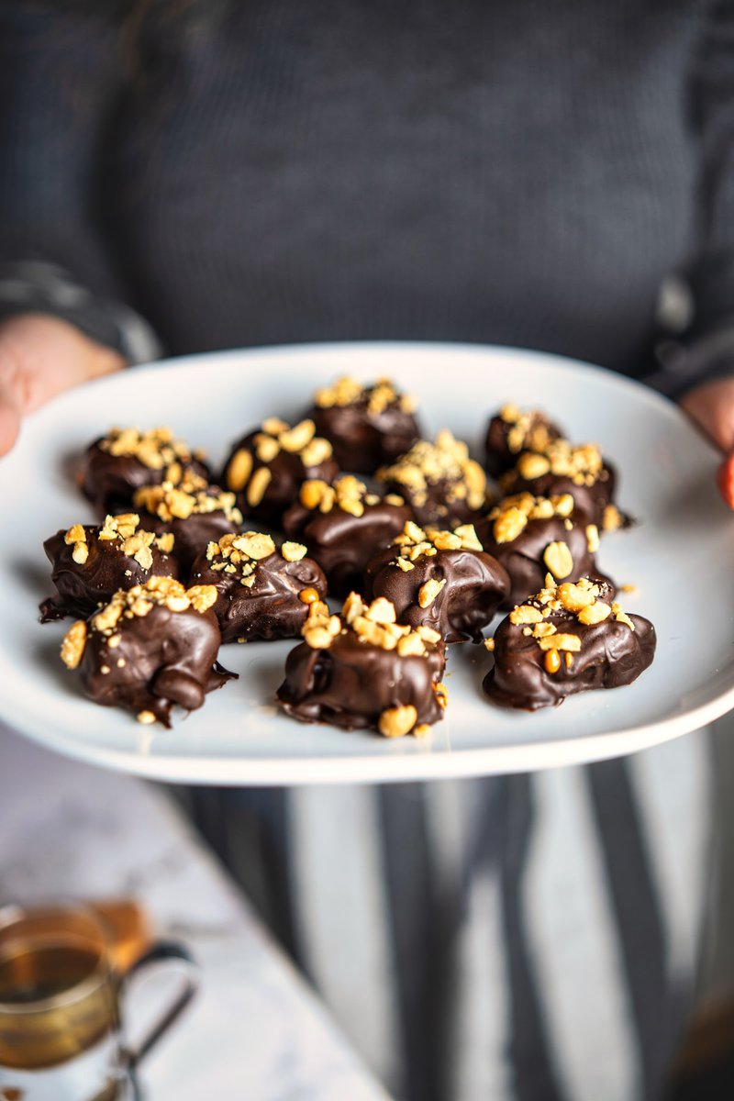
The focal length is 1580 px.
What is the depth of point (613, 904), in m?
0.72
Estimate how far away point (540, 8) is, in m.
0.67
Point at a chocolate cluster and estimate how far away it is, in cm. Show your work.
Pixel: (150, 650)
Endpoints: (68, 667), (218, 632)
Size in pixels = √((218 - 68)² + (667 - 632)²) = 154 px
Real size ≈ 4.5 cm
Depth = focal length × real size / size in pixels = 1580 × 4.5 / 154 = 46.2 cm
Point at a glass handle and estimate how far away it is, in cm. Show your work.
Pixel: (176, 1002)
Endpoints: (133, 1069), (176, 941)
Size in pixels = √((176 - 133)² + (1069 - 941)²) = 135 px
Real size ≈ 4.6 cm
Depth = focal length × real size / size in pixels = 1580 × 4.6 / 135 = 53.8 cm
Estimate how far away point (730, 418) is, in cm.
56.8
